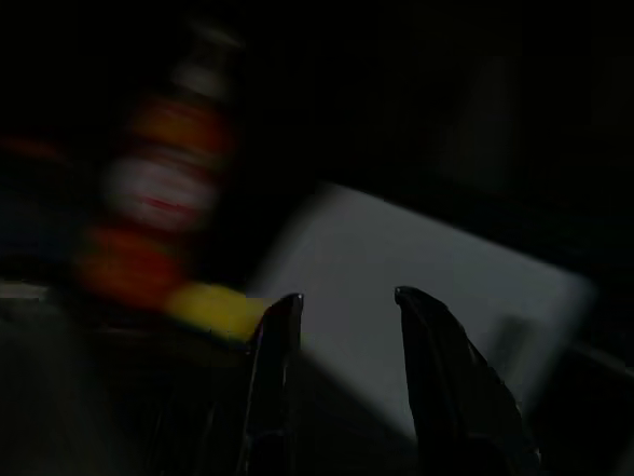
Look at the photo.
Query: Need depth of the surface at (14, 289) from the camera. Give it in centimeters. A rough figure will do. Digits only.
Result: 41
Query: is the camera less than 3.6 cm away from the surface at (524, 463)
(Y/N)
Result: N
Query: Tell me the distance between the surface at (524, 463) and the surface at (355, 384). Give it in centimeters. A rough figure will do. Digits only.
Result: 40
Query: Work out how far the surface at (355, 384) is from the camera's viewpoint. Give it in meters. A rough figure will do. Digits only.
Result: 0.44
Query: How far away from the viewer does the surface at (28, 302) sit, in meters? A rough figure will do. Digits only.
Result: 0.40
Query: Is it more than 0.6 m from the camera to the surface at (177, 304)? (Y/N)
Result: N
